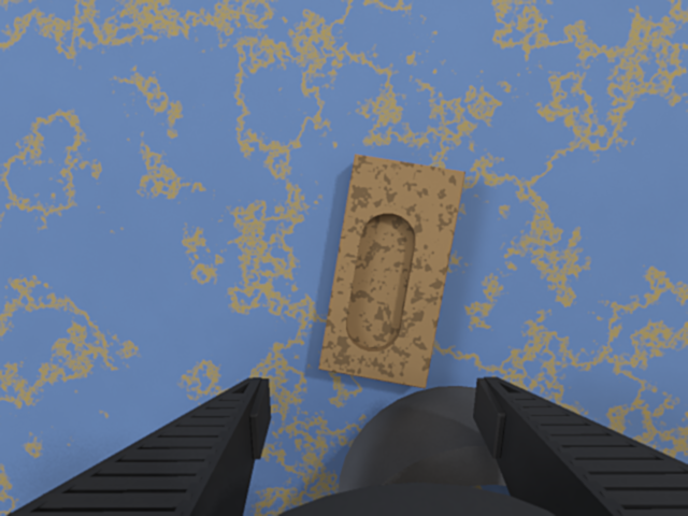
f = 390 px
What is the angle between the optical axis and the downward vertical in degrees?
4
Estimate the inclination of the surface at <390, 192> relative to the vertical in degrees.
90
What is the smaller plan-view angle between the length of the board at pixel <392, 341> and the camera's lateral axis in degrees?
80
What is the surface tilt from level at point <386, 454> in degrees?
90
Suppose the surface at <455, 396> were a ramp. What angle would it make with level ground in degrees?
90
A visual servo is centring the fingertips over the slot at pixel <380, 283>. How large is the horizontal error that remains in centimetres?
3
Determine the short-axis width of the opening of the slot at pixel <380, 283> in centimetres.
2
